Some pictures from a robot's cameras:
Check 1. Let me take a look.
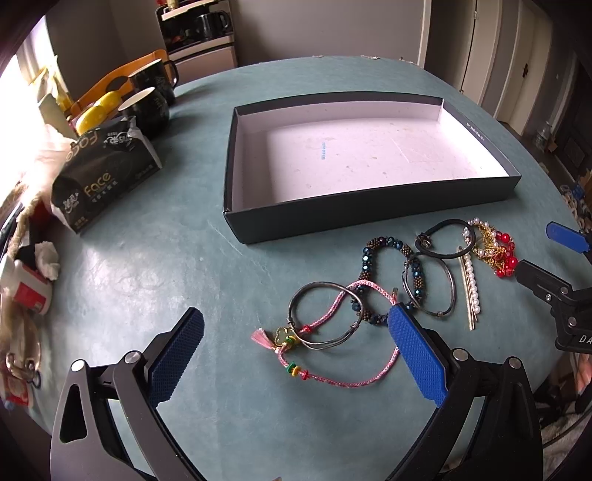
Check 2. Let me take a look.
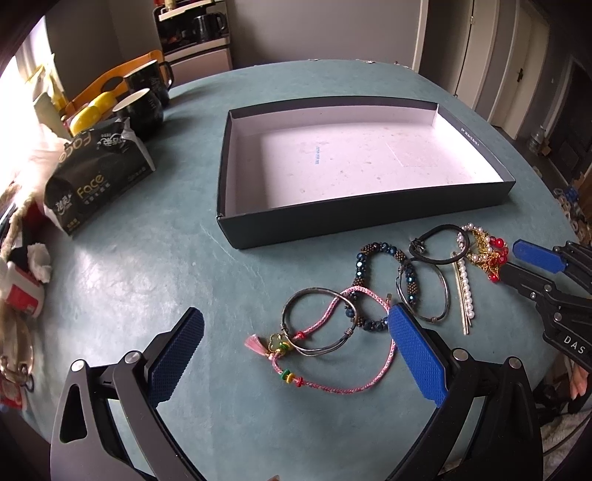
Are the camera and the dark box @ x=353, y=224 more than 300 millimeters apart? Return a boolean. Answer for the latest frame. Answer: False
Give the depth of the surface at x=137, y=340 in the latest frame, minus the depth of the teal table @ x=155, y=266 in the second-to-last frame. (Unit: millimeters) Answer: -38 millimeters.
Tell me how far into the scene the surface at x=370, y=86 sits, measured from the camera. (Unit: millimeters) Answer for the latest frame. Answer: 353 millimeters.
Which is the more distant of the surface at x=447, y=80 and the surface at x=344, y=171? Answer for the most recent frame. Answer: The surface at x=447, y=80.
